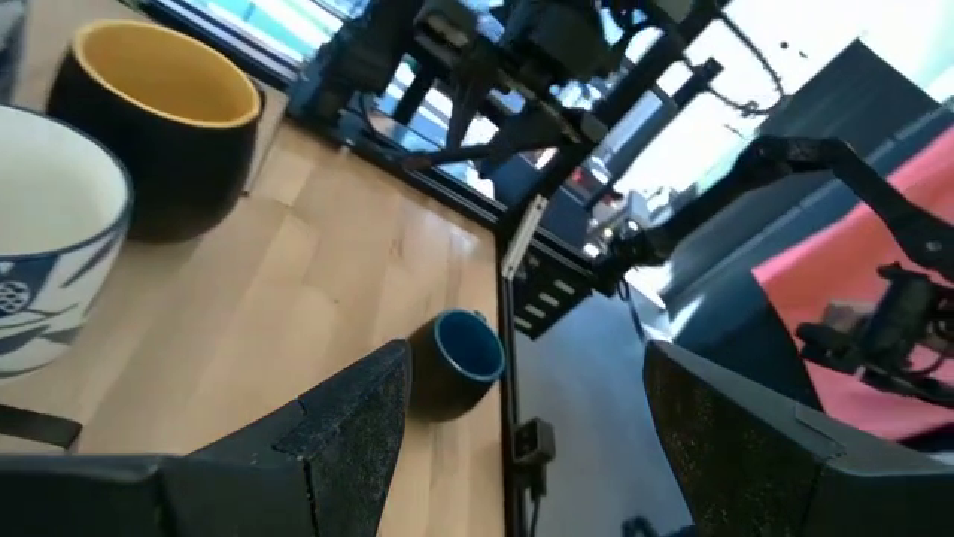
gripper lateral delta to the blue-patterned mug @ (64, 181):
left: 18.2 cm
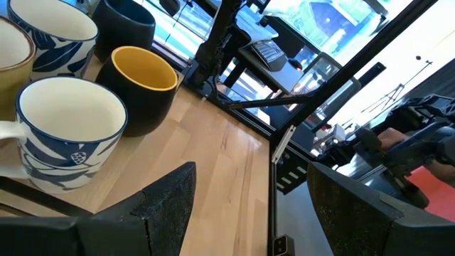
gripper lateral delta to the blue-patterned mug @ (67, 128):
left: 15.6 cm
